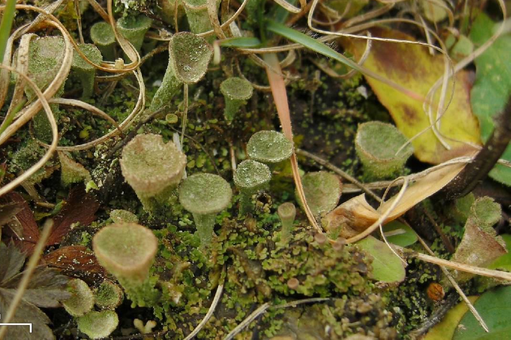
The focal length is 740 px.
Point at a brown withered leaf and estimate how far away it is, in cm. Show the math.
Pixel: (368, 215)
Edges: (327, 228), (464, 165)
Apparent size = sqrt((464 - 327)^2 + (228 - 165)^2) = 151 px
Physical size ≈ 1.9 cm
Depth = focal length * physical size / apparent size = 740 * 1.9 / 151 = 9.3 cm
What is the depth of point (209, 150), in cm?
10.0
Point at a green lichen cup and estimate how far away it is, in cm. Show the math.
Pixel: (44, 75)
Edges: (42, 140), (46, 37)
Apparent size = sqrt((46 - 42)^2 + (140 - 37)^2) = 103 px
Physical size ≈ 1.2 cm
Depth = focal length * physical size / apparent size = 740 * 1.2 / 103 = 8.6 cm
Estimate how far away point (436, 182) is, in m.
0.10
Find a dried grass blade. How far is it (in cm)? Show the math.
Pixel: (285, 125)
Edges: (268, 53), (316, 229)
Apparent size = sqrt((316 - 268)^2 + (229 - 53)^2) = 182 px
Physical size ≈ 2.5 cm
Depth = focal length * physical size / apparent size = 740 * 2.5 / 182 = 10.2 cm
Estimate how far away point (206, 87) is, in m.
0.10
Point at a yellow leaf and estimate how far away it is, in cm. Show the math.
Pixel: (419, 82)
Edges: (370, 30), (467, 154)
Apparent size = sqrt((467 - 370)^2 + (154 - 30)^2) = 157 px
Physical size ≈ 2.3 cm
Depth = focal length * physical size / apparent size = 740 * 2.3 / 157 = 10.8 cm
